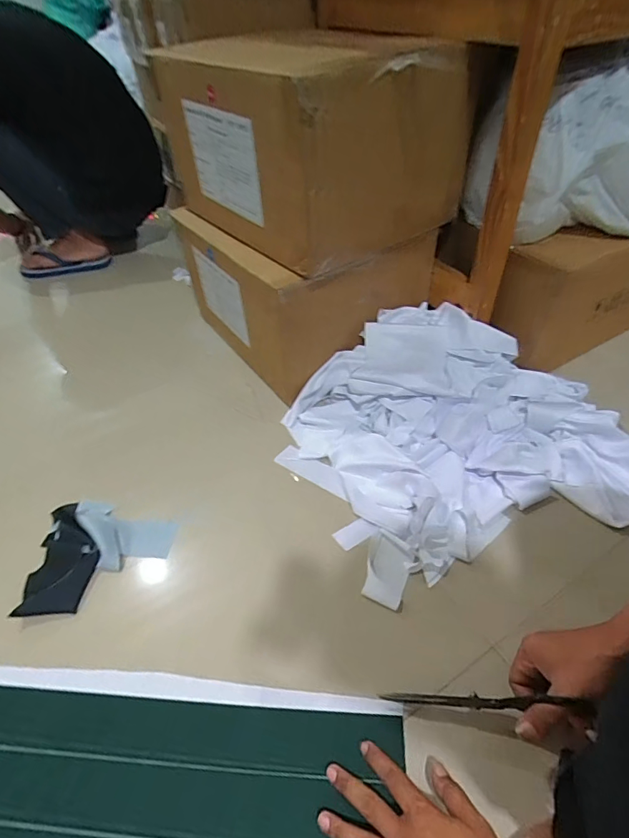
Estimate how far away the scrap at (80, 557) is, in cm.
64.3
